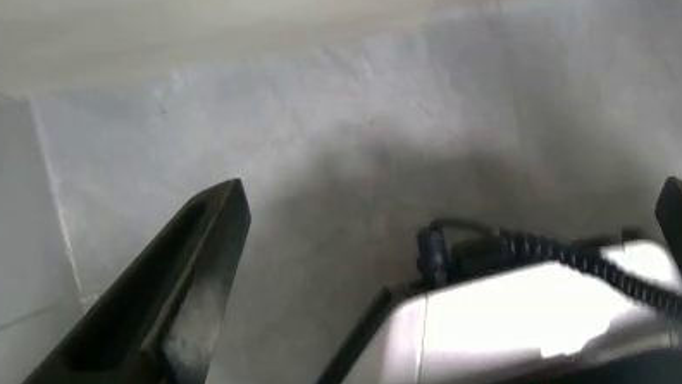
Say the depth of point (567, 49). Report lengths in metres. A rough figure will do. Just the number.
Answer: 0.70
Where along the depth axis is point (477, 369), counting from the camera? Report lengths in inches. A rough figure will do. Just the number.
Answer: 18
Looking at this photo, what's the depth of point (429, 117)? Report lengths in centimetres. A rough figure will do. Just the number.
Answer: 70
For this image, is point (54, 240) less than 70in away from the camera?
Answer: Yes.
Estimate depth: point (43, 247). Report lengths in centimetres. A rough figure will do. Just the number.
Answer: 68
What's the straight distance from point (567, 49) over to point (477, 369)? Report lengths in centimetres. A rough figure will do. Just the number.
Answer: 45
